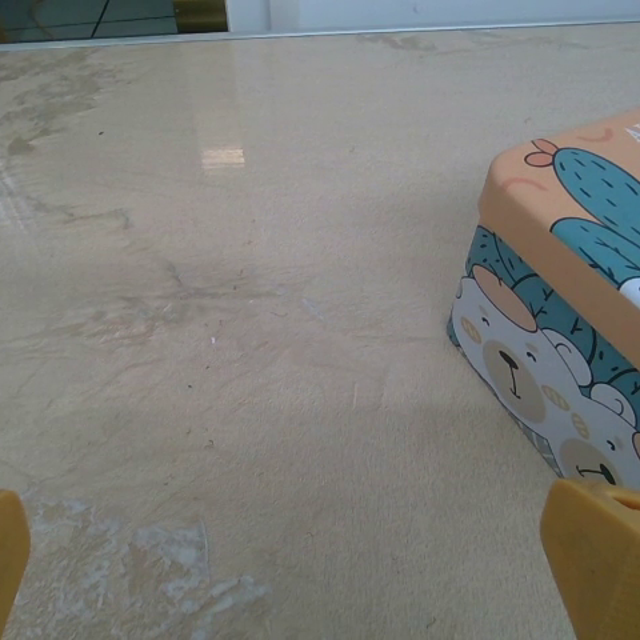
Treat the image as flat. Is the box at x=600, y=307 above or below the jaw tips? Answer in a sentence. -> The box at x=600, y=307 appears above the jaw tips in the image.
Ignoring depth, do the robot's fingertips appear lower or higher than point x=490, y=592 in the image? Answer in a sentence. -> The robot's fingertips are higher in the image.
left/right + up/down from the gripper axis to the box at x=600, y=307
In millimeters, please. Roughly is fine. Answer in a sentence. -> To center the box at x=600, y=307 on the tool axis, the gripper moves 75 mm right and 20 mm up.
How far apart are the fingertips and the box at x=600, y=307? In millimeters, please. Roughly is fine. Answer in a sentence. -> The distance separating the box at x=600, y=307 from the fingertips is 90 mm.
